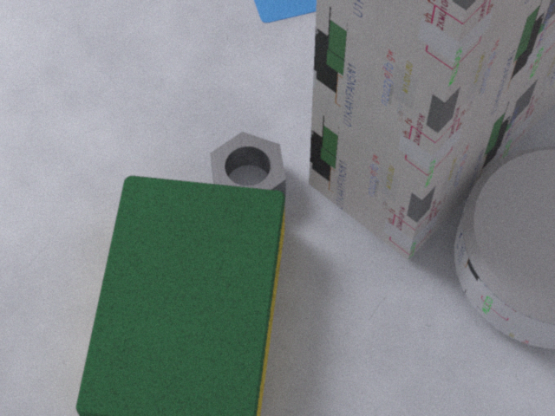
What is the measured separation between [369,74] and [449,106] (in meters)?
0.03

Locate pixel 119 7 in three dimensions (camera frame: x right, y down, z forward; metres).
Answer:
(-0.080, -0.102, 0.562)

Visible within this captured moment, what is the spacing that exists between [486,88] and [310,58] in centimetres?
14.9

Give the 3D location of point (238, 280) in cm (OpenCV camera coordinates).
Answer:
(-1.6, 3.0, 45.6)

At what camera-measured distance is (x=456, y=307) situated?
1.587 ft

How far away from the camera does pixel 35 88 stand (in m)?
0.54

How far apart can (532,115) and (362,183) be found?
95 millimetres

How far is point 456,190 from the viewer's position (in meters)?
0.48

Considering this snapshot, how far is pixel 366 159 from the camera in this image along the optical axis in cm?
45.4

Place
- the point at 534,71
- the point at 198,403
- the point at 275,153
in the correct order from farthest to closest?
1. the point at 275,153
2. the point at 534,71
3. the point at 198,403

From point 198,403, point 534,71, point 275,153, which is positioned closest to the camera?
point 198,403

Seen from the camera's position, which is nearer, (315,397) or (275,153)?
(315,397)

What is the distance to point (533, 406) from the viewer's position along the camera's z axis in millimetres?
463

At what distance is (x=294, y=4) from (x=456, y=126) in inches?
6.87

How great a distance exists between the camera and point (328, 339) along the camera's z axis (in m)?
0.48

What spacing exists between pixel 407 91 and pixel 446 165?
55 mm

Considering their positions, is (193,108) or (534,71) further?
(193,108)

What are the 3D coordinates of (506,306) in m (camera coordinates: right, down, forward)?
(0.093, 0.040, 0.453)

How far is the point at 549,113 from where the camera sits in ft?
1.74

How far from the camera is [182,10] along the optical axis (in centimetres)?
56.1

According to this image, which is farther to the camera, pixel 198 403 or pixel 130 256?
pixel 130 256

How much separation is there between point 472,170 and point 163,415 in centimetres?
17.0

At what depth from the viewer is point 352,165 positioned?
467mm
